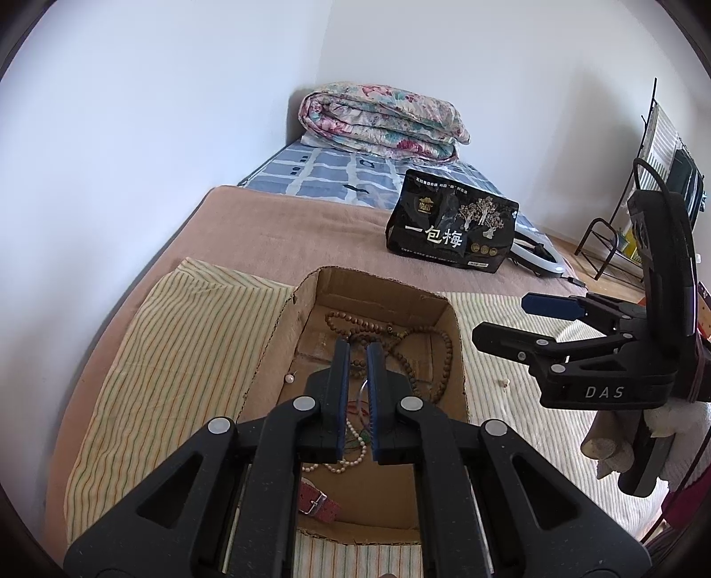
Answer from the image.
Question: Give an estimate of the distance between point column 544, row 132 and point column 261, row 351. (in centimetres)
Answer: 204.5 cm

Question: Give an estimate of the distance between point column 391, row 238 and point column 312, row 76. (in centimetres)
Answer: 125.0 cm

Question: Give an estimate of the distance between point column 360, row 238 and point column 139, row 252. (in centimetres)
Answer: 39.0 cm

